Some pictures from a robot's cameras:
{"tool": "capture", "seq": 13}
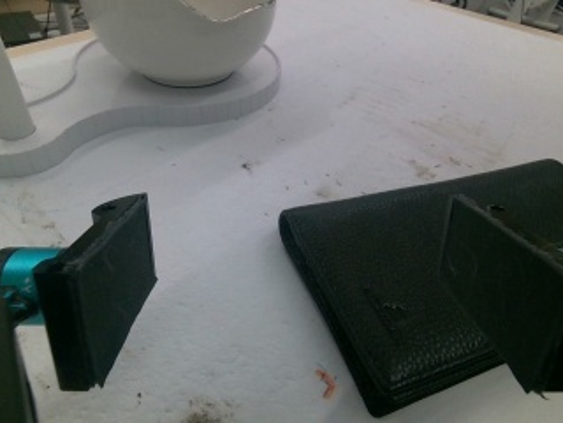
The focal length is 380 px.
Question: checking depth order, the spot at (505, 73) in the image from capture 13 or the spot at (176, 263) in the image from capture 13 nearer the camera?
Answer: spot at (176, 263) in the image from capture 13

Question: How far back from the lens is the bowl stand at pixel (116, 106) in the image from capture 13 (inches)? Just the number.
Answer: 9.8

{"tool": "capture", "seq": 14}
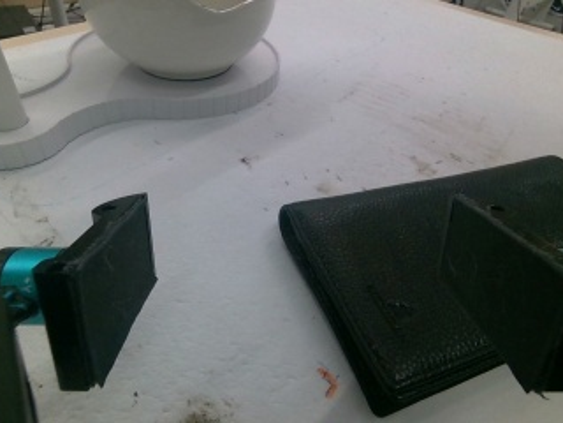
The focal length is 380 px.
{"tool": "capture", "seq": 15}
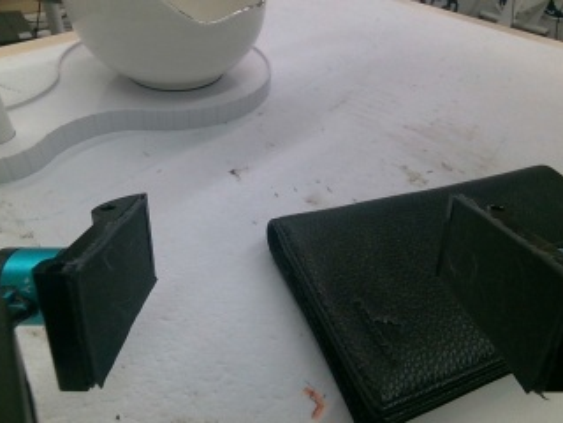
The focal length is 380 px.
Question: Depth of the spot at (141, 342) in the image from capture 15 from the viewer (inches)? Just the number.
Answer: 5.7

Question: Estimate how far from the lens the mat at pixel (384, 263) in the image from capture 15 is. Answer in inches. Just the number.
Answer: 6.8

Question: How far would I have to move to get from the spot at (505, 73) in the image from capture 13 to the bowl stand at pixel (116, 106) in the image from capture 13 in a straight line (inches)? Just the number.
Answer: 14.9

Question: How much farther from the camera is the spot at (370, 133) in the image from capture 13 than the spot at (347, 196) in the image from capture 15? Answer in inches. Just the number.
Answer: 2.2

